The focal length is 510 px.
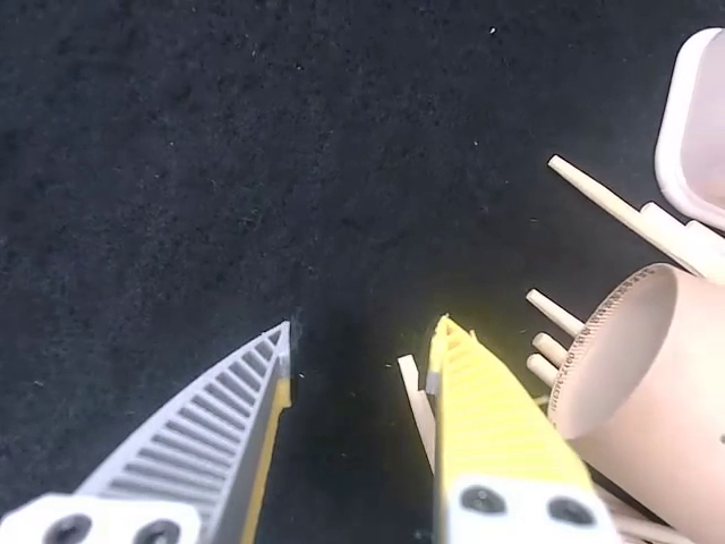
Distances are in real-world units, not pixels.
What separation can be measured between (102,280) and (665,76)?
202 mm

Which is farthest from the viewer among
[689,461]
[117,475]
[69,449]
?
[69,449]

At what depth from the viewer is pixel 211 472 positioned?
3.05 inches

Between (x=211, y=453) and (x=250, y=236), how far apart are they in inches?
3.28

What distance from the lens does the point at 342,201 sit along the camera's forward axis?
0.161 m

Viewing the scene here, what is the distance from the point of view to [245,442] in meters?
0.084

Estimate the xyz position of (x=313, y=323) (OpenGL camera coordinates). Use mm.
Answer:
(-11, -18, -155)

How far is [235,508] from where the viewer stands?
77 millimetres

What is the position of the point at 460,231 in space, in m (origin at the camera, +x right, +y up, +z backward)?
(0.036, 0.011, -0.166)

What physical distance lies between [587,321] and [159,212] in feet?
0.454

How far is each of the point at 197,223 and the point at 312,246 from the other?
0.034 metres

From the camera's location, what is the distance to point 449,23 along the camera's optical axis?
0.176 metres

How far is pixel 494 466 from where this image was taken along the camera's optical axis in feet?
0.278

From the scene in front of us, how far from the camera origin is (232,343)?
5.89 inches

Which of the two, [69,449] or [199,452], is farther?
[69,449]

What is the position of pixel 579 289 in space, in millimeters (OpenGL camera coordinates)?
(75, -8, -170)

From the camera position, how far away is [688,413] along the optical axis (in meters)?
0.108

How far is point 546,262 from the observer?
0.556ft

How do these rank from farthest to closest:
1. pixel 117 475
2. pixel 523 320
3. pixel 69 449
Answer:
pixel 523 320
pixel 69 449
pixel 117 475

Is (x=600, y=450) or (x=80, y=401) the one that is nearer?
(x=600, y=450)

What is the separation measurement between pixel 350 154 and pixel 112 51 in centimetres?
7.7
